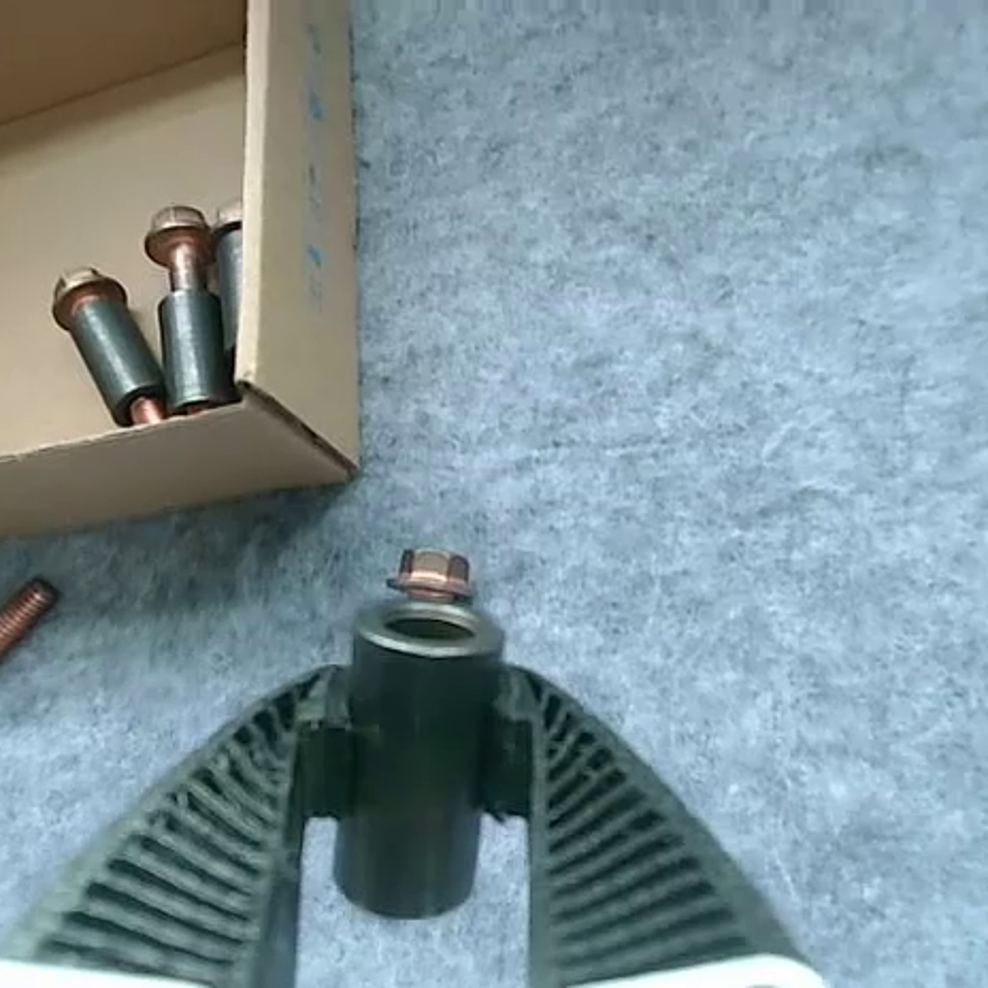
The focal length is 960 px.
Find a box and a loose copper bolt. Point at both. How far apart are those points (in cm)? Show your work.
Box: pixel (301, 237), depth ≈ 22.6 cm
Loose copper bolt: pixel (431, 571), depth ≈ 21.1 cm
Difference in the image plane ≈ 8.4 cm
Depth difference = 22.6 − 21.1 = 1.5 cm
Straight-line distance = √(difference in the image plane² + depth difference²) = √(8.4² + 1.5²) = 8.5 cm
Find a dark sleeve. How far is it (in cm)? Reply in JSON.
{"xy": [416, 769], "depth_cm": 10.7}
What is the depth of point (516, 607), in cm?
21.8
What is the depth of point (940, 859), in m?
0.177
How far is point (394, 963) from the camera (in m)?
0.203
